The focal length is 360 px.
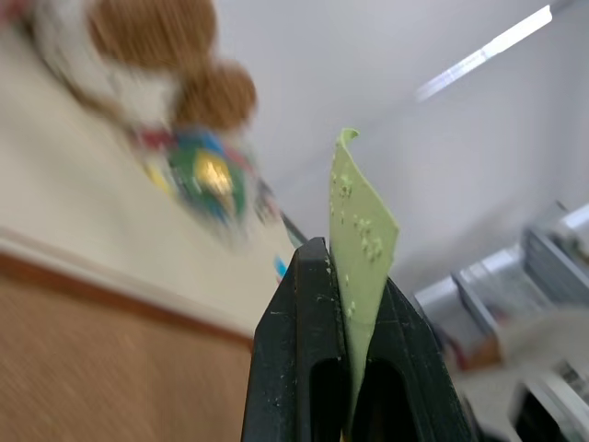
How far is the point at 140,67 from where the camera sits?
29.5 centimetres

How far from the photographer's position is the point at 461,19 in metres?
0.848

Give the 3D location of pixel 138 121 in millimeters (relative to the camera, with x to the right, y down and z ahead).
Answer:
(-152, -101, 352)

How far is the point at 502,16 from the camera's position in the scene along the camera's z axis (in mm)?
879

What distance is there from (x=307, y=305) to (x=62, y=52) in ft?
1.166

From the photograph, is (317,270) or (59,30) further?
(59,30)

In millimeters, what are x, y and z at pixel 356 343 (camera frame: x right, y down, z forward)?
(11, 21, 62)

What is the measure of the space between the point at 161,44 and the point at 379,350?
1.018 feet

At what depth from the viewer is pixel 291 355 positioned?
0.061 meters

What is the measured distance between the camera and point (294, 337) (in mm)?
63

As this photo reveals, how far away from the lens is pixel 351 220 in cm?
7.1

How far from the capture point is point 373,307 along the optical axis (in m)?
0.060

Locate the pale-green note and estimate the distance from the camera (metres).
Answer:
(363, 229), 0.065 metres

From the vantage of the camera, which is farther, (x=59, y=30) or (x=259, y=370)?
(x=59, y=30)

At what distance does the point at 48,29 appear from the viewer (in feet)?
0.987

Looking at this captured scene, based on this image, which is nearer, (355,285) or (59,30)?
(355,285)

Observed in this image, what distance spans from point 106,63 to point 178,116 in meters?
0.073

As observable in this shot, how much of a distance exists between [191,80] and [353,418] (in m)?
0.317
